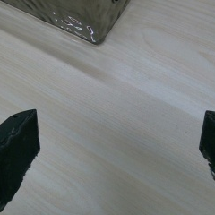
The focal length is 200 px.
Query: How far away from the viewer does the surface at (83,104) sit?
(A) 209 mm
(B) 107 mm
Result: A
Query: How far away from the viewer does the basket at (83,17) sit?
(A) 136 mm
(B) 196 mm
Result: B
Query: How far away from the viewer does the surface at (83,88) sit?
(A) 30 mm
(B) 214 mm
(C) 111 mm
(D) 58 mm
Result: B
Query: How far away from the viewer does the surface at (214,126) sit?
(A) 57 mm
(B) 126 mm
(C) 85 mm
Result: C
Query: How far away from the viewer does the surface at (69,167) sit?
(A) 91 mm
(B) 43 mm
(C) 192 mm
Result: C
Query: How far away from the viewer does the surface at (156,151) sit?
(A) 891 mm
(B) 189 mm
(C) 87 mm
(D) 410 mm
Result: B
